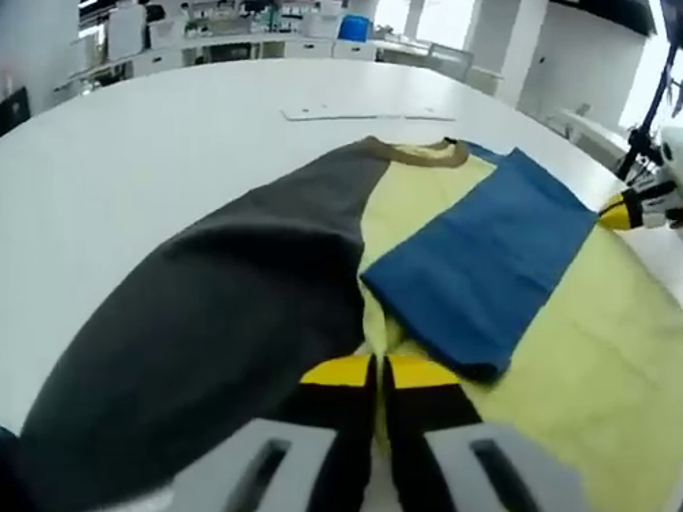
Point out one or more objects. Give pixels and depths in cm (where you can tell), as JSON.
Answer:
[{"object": "stand", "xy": [634, 140]}, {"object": "white table", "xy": [78, 174]}, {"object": "thin white strip", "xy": [363, 113], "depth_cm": 37.8}]

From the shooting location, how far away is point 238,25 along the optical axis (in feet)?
8.033

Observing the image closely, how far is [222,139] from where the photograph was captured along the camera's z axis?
28.1 cm

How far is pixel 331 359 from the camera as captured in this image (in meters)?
0.127

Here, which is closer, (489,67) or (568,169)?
(568,169)

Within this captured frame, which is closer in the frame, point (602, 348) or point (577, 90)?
point (602, 348)

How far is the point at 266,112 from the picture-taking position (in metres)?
0.352

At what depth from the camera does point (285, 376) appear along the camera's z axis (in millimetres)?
119

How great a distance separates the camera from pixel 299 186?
0.716 feet

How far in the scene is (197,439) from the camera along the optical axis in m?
0.092

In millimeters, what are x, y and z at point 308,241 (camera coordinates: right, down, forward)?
(-17, -8, 153)

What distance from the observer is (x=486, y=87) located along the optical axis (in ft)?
10.208

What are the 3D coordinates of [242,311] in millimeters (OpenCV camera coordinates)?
(-51, 28, 139)

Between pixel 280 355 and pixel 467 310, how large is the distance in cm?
9.8

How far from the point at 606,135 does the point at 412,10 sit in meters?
5.625

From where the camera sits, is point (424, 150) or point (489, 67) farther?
point (489, 67)

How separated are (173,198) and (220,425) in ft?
0.574

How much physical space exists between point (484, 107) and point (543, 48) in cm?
499.6
